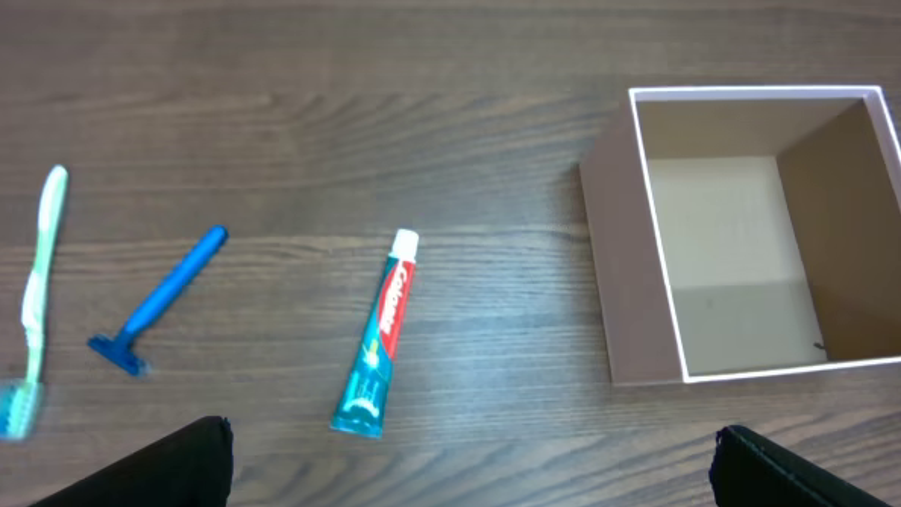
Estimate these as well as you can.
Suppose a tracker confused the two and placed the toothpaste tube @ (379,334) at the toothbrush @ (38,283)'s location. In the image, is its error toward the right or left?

left

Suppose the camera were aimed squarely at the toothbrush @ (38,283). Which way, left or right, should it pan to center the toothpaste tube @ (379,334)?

right

